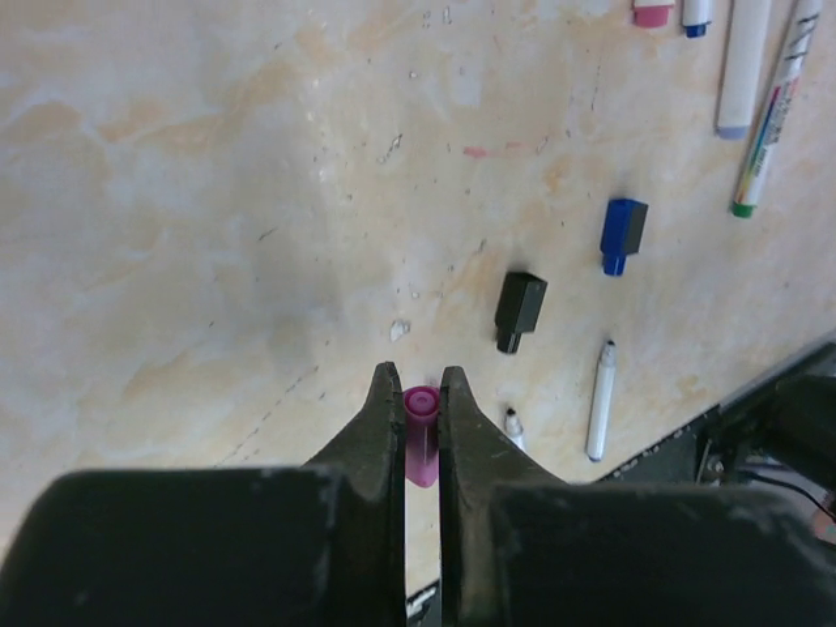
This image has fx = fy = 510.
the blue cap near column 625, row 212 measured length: 34 mm
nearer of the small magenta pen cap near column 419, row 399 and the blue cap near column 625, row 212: the small magenta pen cap
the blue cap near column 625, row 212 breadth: 16 mm
